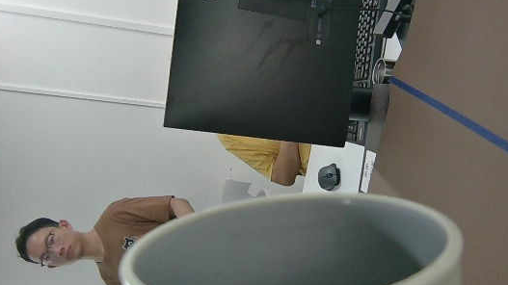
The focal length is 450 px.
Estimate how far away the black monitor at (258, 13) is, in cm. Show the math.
Actual size ≈ 31.0 cm
Edge pixels: (179, 5), (357, 25)
Size in the image = √((357 - 179)² + (25 - 5)²) = 179 px
Distance = focal length × actual size / size in the image = 450 × 31.0 / 179 = 77.9 cm
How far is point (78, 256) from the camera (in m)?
2.045
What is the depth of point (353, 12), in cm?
79.1
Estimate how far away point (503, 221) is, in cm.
42.9
